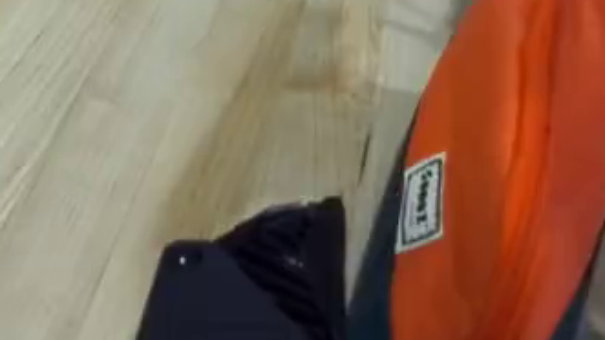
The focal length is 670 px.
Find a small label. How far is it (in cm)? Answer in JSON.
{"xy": [421, 207], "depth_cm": 22.7}
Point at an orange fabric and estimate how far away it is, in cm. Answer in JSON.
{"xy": [523, 112], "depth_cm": 20.1}
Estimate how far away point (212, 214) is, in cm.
27.8
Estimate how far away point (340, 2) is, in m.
0.376
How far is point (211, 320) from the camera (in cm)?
15.5
